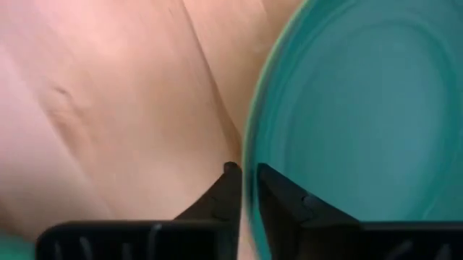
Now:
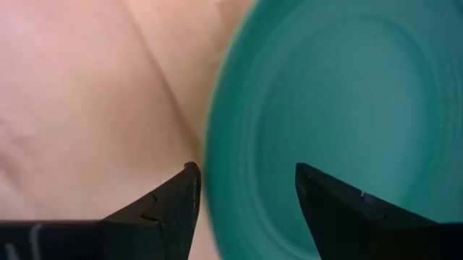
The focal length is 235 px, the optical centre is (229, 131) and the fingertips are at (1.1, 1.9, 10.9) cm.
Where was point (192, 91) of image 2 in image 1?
[232, 79]
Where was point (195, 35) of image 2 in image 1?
[239, 25]
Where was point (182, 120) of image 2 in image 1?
[222, 109]
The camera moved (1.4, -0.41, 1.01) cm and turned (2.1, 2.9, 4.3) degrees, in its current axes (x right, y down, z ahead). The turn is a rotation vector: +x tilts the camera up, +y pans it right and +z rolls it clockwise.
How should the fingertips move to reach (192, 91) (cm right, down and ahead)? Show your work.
In image 1: (232, 79)
Lens distortion: small
With the camera's turn undone = (232, 79) rotated by (-2.1, -2.9, -4.3) degrees = (217, 88)
Shift in x = 217 - 192 = 25 px
Pixels from centre = 217 - 229 = -12 px
Depth = (focal length * move right - pixels from centre * move ahead) / shift = (235 * 1.4 - (-12) * 1.01) / 25 = (329 - (-12.12)) / 25 = 341.12 / 25 = 13.6 cm
Right of the camera = (x - centre x) * depth / focal length = (192 - 229) * 13.6 / 235 = -2.1 cm
Down from the camera = (y - centre y) * depth / focal length = (91 - 131) * 13.6 / 235 = -2.3 cm
From the fingertips = (right, down, depth) - fingertips = (-2.1, -2.3, 13.6) - (1.1, 1.9, 10.9) = (-3.2, -4.2, 2.7) cm
Between the fingers? no
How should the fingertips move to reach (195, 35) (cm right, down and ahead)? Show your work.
In image 1: (239, 25)
Lens distortion: small
With the camera's turn undone = (239, 25) rotated by (-2.1, -2.9, -4.3) degrees = (220, 35)
Shift in x = 220 - 195 = 25 px
Pixels from centre = 220 - 229 = -9 px
Depth = (focal length * move right - pixels from centre * move ahead) / shift = (235 * 1.4 - (-9) * 1.01) / 25 = (329 - (-9.09)) / 25 = 338.09 / 25 = 13.5 cm
Right of the camera = (x - centre x) * depth / focal length = (195 - 229) * 13.5 / 235 = -2.0 cm
Down from the camera = (y - centre y) * depth / focal length = (35 - 131) * 13.5 / 235 = -5.5 cm
From the fingertips = (right, down, depth) - fingertips = (-2.0, -5.5, 13.5) - (1.1, 1.9, 10.9) = (-3.1, -7.4, 2.6) cm
Between the fingers? no
